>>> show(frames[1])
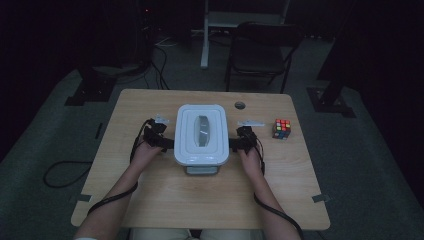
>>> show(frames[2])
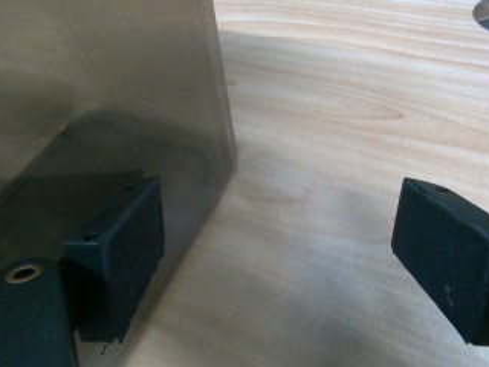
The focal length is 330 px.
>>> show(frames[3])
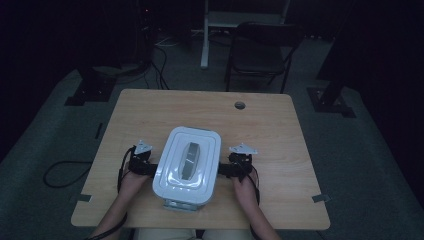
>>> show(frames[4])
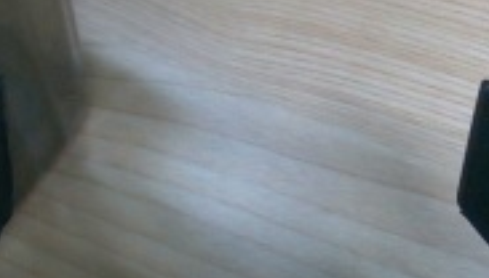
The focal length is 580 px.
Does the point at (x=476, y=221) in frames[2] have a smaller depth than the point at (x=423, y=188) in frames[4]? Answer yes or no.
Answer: yes
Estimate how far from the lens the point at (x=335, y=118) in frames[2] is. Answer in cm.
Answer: ~17.6 cm
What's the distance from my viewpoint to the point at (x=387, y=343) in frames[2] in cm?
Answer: ~11.3 cm
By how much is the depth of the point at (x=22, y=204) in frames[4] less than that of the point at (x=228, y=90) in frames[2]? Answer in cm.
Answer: 7.0 cm
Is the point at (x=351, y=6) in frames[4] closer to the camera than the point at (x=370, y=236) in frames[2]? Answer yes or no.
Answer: no
